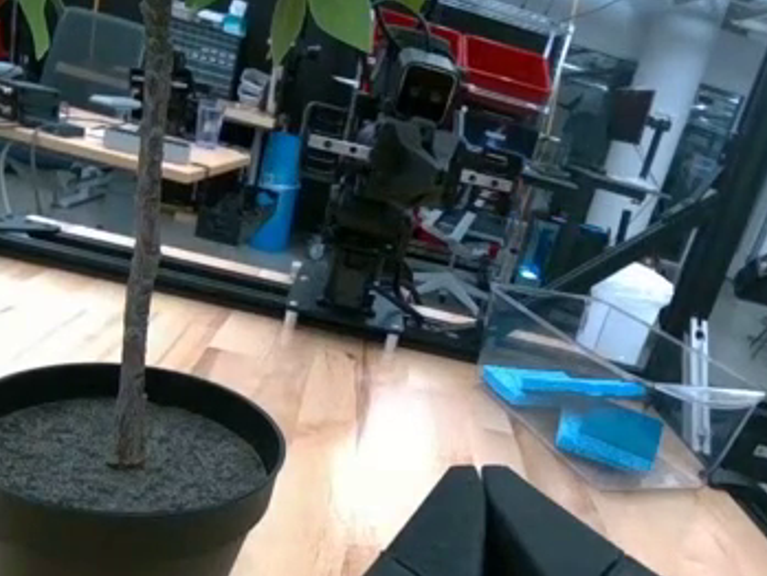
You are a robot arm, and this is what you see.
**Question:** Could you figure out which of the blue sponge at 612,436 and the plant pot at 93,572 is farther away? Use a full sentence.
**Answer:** Of the blue sponge at 612,436 and the plant pot at 93,572, the one with the larger depth is the blue sponge.

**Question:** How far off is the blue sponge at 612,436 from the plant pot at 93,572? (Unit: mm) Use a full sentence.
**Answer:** The blue sponge at 612,436 lies at a distance from the plant pot at 93,572 of about 459mm.

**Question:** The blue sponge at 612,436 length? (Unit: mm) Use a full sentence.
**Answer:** The length of the blue sponge at 612,436 is about 84mm.

